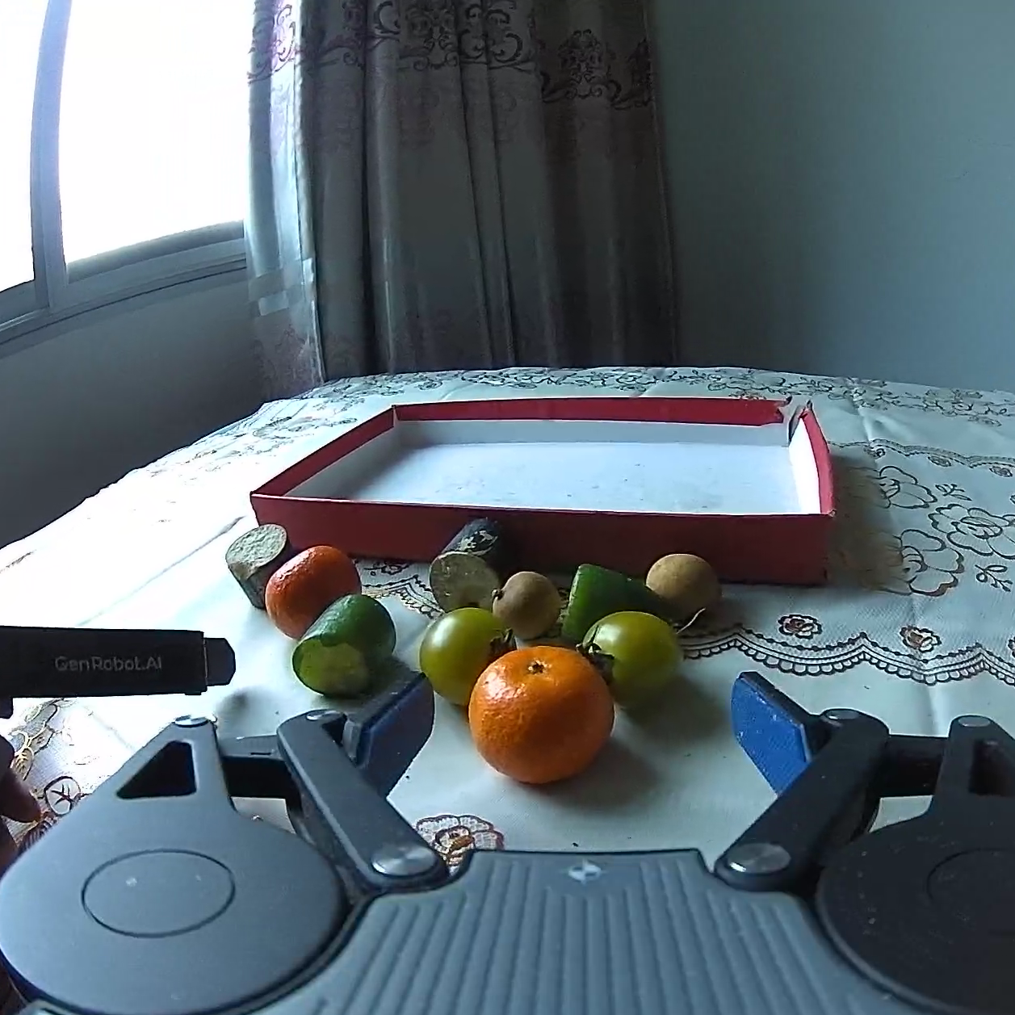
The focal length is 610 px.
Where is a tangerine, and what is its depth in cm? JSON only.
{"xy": [540, 712], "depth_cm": 16.2}
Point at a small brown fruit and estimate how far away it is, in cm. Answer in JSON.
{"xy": [527, 603], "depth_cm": 23.3}
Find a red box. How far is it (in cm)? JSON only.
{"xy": [617, 483], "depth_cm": 37.7}
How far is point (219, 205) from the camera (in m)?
0.781
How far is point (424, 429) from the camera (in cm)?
46.8
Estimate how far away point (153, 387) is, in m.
0.779
